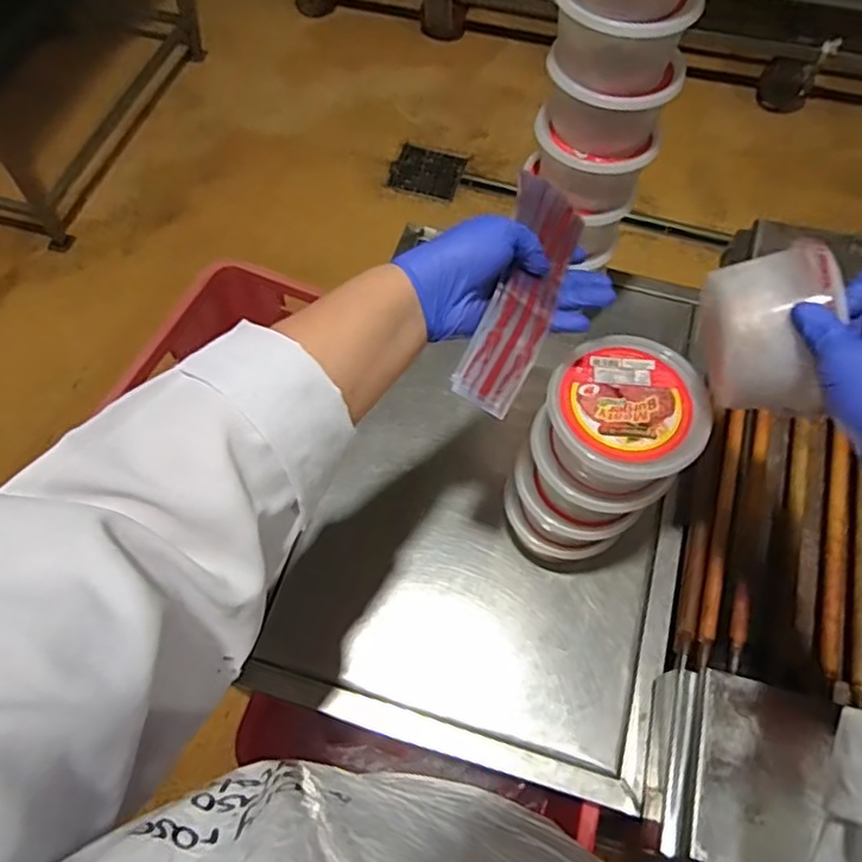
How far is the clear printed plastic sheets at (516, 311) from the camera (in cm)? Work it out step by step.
Endpoints: (556, 189), (481, 409)
Actual size ≈ 16.6 cm
Apparent size = sqrt((556 - 481)^2 + (409 - 189)^2) = 232 px
Focal length ≈ 690 px
Distance from the camera = focal length * actual size / apparent size = 690 * 16.6 / 232 = 49.4 cm
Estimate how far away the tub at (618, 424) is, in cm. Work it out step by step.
Endpoints: (546, 412), (711, 412)
Actual size ≈ 12.7 cm
Apparent size = 711 - 546 = 165 px
Distance from the camera = focal length * actual size / apparent size = 690 * 12.7 / 165 = 53.1 cm
